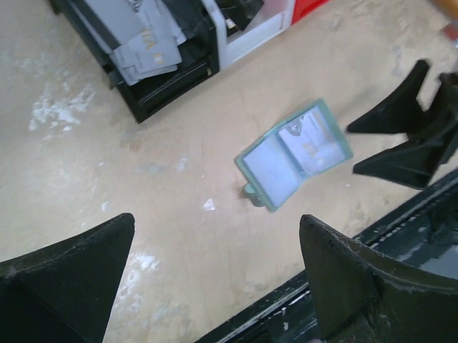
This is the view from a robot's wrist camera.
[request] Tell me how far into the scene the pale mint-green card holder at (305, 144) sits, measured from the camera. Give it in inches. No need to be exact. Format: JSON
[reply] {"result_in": 17}
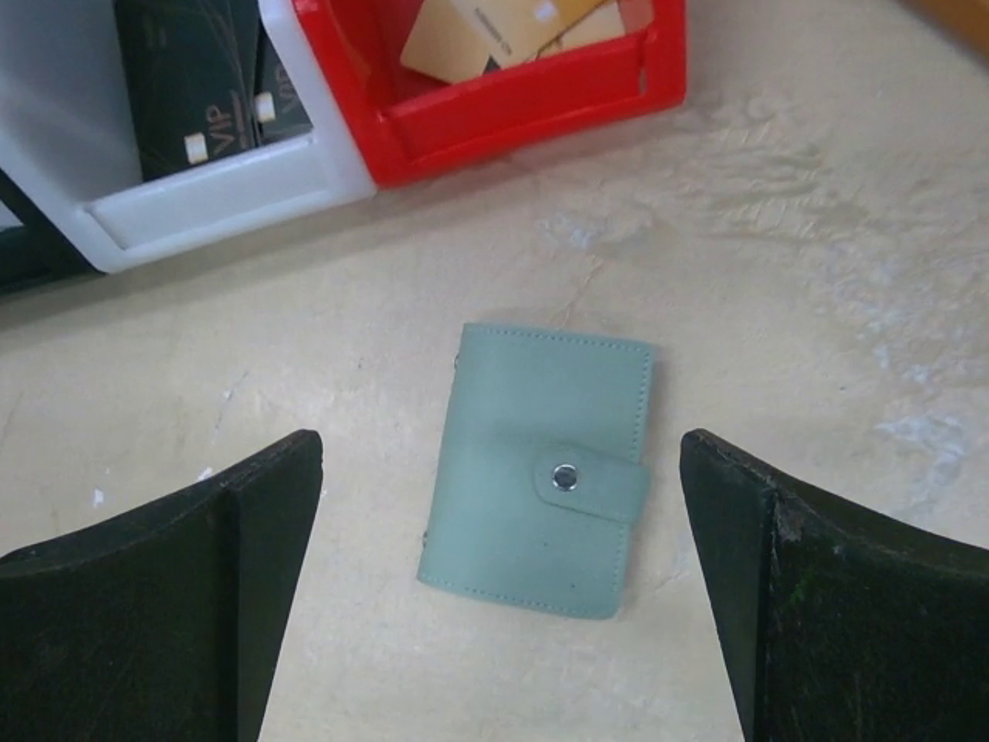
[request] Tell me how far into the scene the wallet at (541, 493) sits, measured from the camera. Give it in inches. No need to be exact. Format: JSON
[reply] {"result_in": 9}
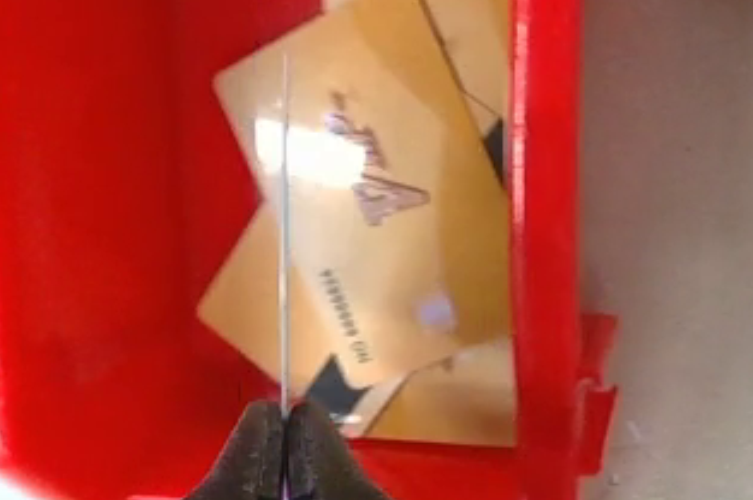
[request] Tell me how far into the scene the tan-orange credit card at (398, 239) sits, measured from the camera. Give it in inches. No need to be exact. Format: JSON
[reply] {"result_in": 9}
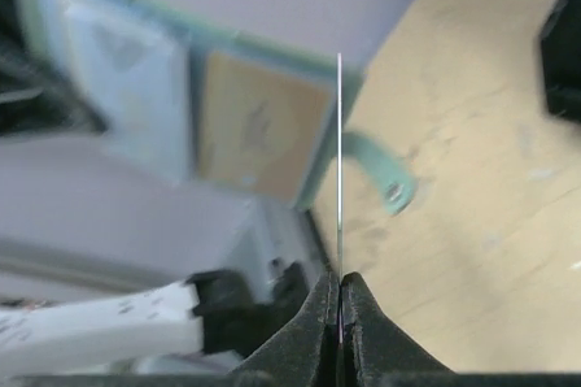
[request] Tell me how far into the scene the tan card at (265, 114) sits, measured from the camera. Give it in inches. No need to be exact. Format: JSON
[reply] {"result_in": 9}
